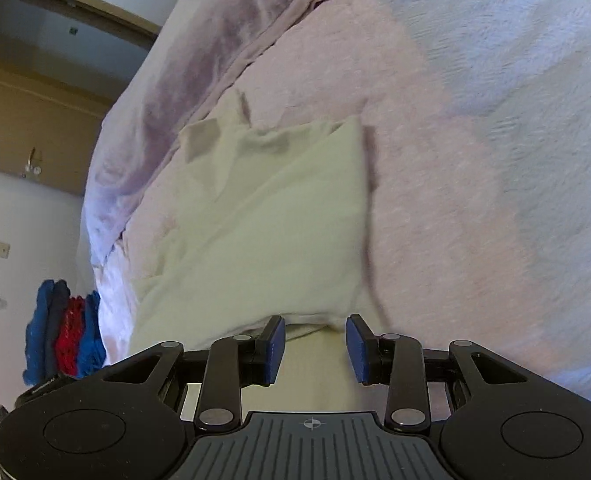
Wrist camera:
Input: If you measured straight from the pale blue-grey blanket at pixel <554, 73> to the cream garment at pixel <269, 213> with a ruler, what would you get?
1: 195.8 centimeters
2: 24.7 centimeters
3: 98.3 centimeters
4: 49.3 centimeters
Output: 2
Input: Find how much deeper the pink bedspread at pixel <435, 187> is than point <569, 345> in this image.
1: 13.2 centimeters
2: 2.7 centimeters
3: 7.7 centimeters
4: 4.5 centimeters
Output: 3
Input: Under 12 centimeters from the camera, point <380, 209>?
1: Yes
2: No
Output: 2
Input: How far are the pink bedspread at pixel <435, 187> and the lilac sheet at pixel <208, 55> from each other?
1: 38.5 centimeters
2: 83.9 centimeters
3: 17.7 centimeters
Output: 1
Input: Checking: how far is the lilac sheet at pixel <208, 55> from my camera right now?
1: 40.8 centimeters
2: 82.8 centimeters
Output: 1
